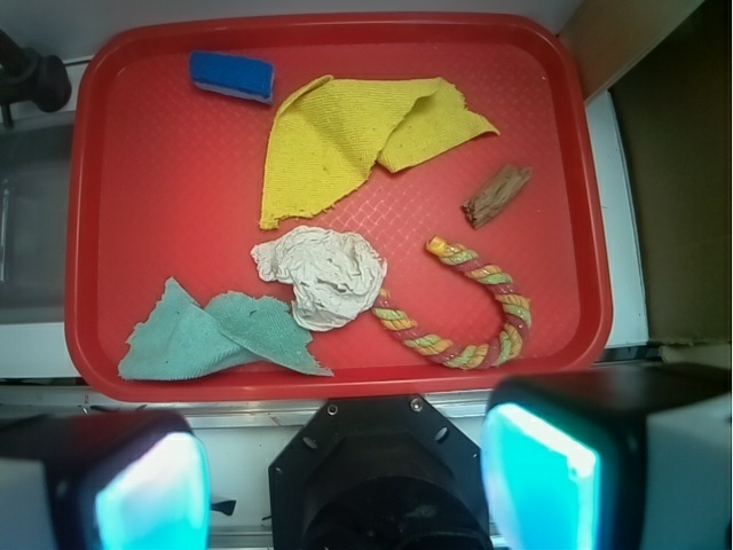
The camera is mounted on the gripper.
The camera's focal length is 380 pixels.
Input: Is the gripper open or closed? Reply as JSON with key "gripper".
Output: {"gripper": "open"}
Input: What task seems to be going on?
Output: The robot seems to be picking up or sorting assorted items on a red tray.
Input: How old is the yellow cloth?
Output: The photo can't show how old the yellow cloth is.
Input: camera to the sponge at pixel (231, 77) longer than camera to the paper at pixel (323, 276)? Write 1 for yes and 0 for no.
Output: 1
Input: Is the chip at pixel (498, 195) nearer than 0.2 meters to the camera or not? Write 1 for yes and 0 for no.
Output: 0
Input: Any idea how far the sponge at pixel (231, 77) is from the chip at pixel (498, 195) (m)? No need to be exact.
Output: 0.23 meters
